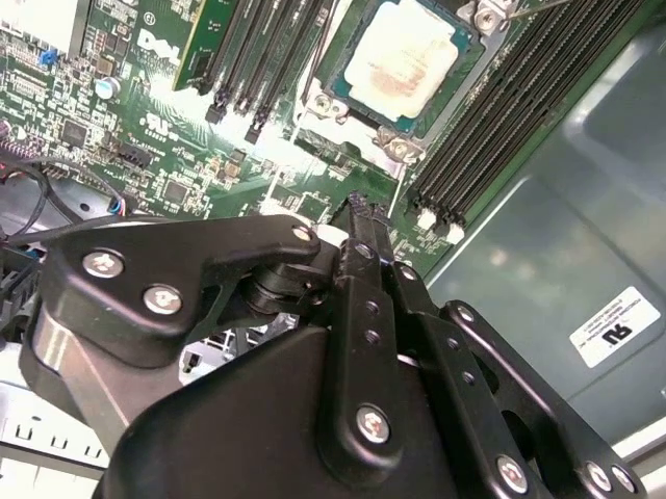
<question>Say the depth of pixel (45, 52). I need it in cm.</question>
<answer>19.2</answer>
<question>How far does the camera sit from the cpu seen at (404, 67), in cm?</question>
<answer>19.2</answer>
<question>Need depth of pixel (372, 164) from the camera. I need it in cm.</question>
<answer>22.8</answer>
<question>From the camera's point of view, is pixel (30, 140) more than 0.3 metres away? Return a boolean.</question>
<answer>false</answer>
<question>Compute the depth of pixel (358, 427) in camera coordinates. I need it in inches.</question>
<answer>2.4</answer>
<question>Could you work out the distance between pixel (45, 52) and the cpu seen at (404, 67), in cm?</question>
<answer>16.9</answer>
